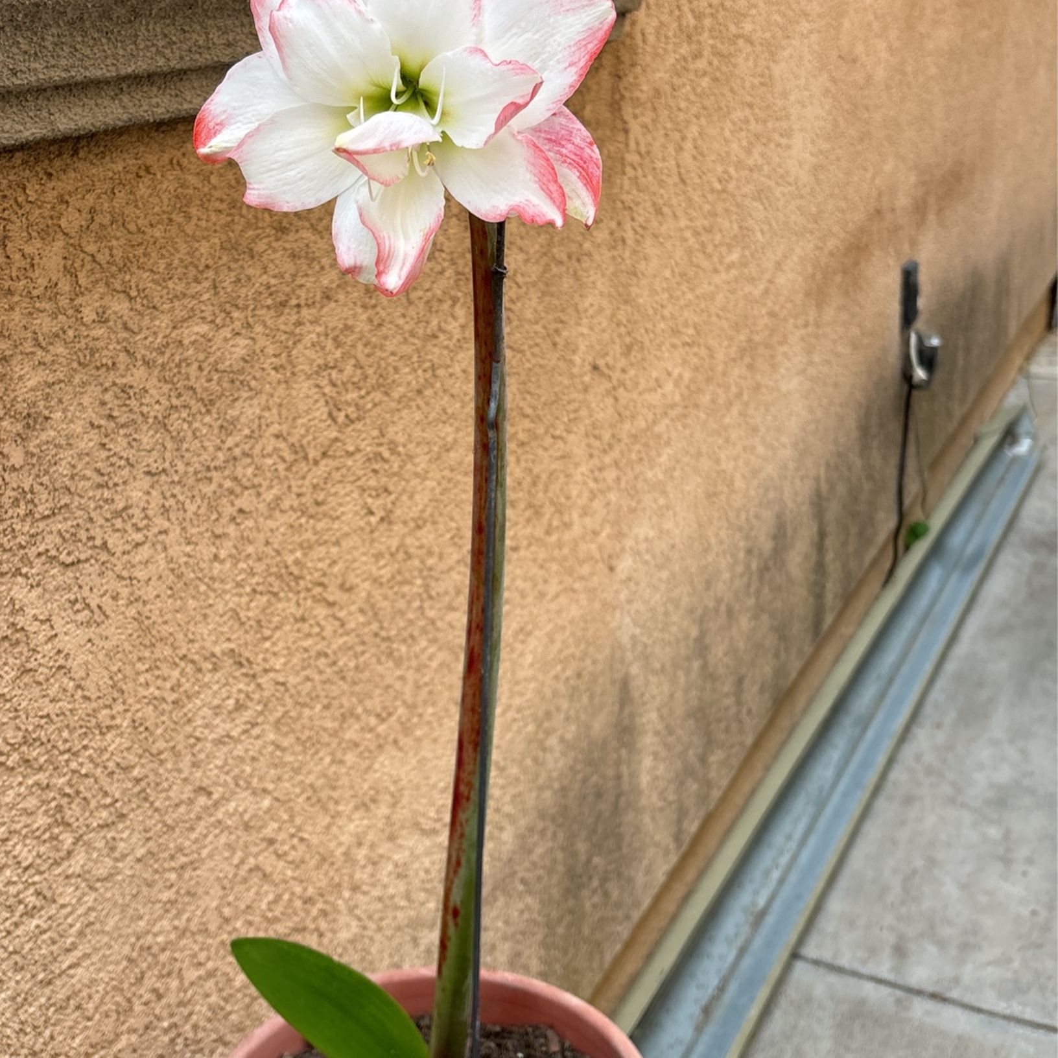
### Estimate the distance from the camera to the white and pink flower near (411, 94). [meters] Roughly is fine. Digits only.
1.11

